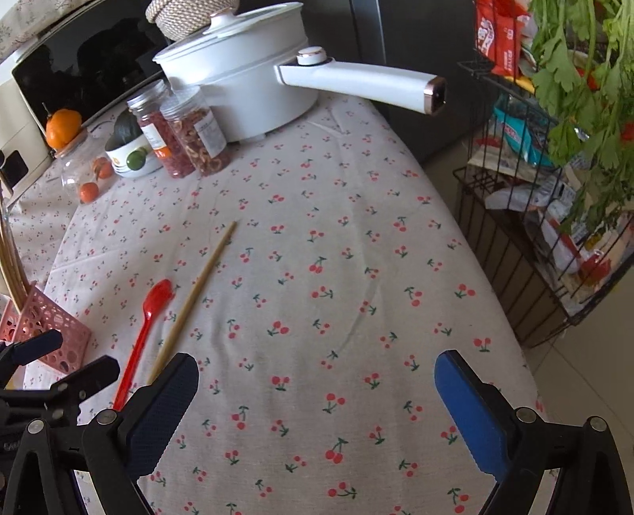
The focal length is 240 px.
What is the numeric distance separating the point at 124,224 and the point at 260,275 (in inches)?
10.47

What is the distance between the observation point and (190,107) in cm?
29.6

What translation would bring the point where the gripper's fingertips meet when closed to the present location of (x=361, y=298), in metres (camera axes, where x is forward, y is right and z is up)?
(0.102, 0.033, 0.011)

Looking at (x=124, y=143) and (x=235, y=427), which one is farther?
(x=124, y=143)

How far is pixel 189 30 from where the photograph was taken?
339 millimetres

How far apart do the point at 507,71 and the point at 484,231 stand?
10.09 inches

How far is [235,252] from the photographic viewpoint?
0.946 feet

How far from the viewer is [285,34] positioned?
0.959 feet

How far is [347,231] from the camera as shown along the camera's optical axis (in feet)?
0.90

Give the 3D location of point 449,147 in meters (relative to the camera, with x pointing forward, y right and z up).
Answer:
(0.766, 0.395, 0.358)

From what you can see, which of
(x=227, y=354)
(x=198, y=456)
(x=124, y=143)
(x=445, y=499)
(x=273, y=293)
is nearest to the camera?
(x=445, y=499)

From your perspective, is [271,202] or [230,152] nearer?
[271,202]

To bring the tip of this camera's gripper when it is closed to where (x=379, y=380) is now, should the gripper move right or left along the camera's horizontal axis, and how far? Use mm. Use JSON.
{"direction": "right", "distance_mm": 41}

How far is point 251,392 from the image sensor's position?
0.20m

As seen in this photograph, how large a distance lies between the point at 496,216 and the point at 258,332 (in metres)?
0.36

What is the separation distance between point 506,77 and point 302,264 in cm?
30.6

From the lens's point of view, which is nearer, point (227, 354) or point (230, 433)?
point (230, 433)

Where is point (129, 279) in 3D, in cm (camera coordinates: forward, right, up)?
(30.0, -22.7, -1.5)

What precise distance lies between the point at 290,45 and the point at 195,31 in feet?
0.66

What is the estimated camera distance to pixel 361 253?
0.26m

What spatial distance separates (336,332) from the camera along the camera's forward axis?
219mm

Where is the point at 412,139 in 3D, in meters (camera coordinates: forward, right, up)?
(0.649, 0.233, 0.313)

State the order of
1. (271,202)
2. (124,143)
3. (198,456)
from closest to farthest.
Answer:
(198,456)
(271,202)
(124,143)

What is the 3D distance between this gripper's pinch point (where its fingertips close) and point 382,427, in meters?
0.09

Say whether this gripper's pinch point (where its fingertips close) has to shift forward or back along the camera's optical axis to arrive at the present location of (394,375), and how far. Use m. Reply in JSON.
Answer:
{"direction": "forward", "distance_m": 0.060}

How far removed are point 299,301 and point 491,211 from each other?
1.054 ft

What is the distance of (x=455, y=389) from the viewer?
92mm
